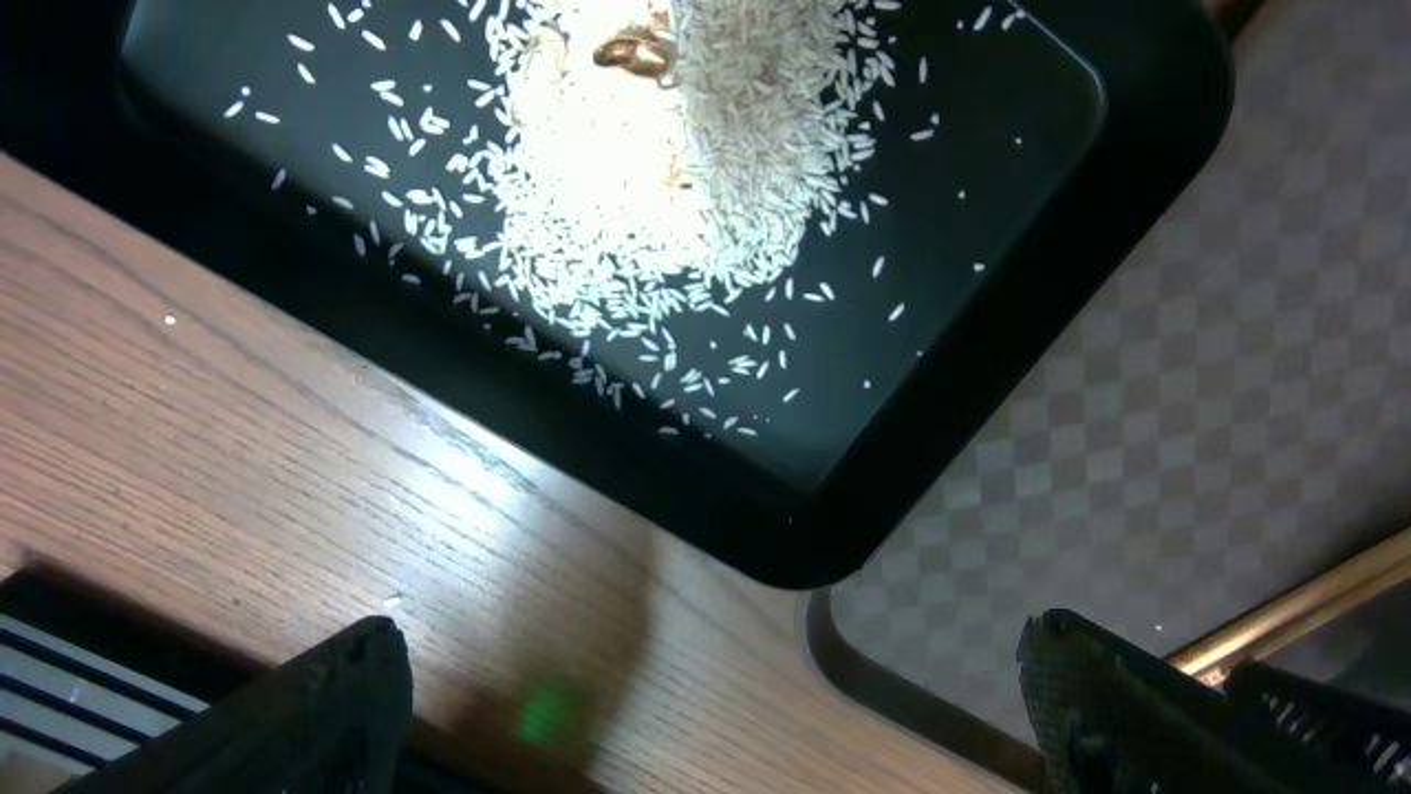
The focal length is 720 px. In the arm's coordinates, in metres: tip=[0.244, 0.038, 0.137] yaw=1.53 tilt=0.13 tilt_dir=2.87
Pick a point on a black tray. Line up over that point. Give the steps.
Black tray: pixel (1081, 100)
Where the gripper would land: (695, 355)
Offset right in the picture ~ 0.112 m
Offset up in the picture ~ 0.079 m
Picture right, in the arm's axes = (cos(yaw), sin(yaw)) = (cos(1.53), sin(1.53)) = (0.041, 0.999)
Picture up, in the arm's axes = (-sin(yaw), cos(yaw)) = (-0.999, 0.041)
Move = offset right * picture right + offset up * picture up = 0.112 * (0.041, 0.999) + 0.079 * (-0.999, 0.041) = (-0.074, 0.115) m
New position = tip + move = (0.244, 0.038) + (-0.074, 0.115) = (0.170, 0.153) m
Distance to move = sqrt((-0.074)**2 + 0.115**2) = 0.137 m
Lined up to begin with (within 0.02 m)? 0.137 >= 0.02, so no
